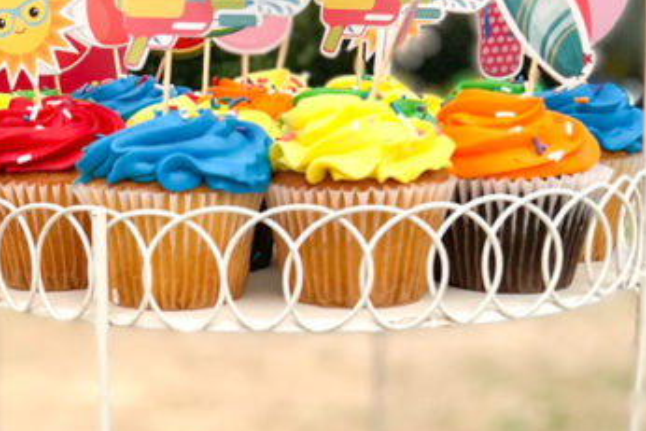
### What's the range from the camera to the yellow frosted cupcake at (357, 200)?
73.5 cm

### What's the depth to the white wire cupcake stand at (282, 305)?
74.0 cm

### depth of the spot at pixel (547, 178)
74.9 cm

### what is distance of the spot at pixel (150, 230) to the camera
73.3 cm

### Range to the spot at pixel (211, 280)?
73.6 cm

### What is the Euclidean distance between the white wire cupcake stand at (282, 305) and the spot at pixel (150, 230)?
5.4 cm

